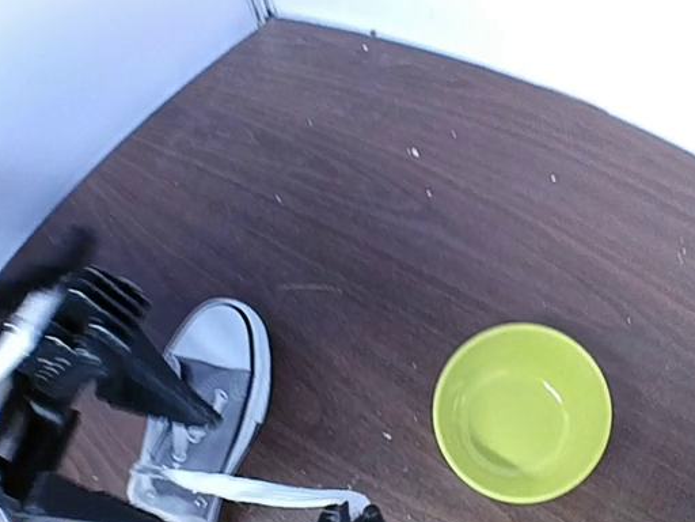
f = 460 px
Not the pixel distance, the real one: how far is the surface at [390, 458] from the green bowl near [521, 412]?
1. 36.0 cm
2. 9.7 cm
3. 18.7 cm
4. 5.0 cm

2.

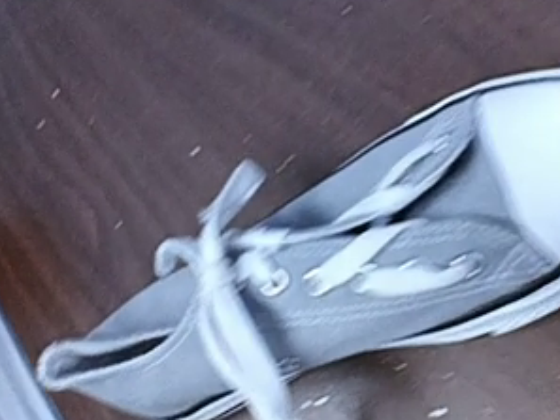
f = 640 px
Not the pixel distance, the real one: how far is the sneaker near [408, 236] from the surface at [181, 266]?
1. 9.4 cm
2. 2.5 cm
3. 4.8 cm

1.

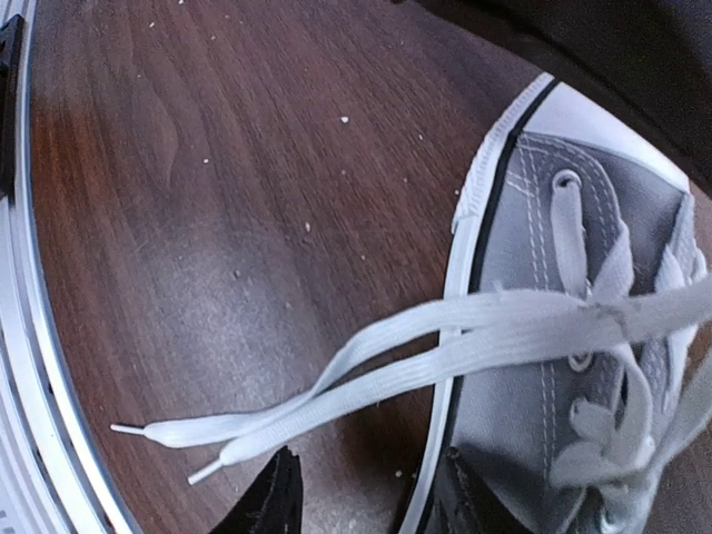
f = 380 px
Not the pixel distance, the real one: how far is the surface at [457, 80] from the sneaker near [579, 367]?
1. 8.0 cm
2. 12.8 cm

2.

